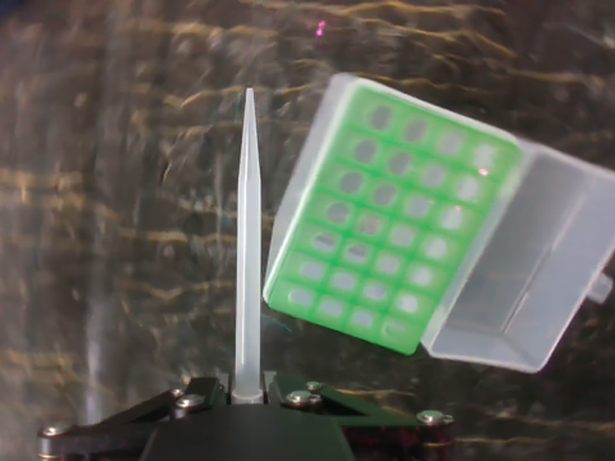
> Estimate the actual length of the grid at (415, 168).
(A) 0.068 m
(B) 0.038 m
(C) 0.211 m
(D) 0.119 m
(D)
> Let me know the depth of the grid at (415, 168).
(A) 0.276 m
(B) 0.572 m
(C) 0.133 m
(A)
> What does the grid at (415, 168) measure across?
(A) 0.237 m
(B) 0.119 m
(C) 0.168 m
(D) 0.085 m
(D)
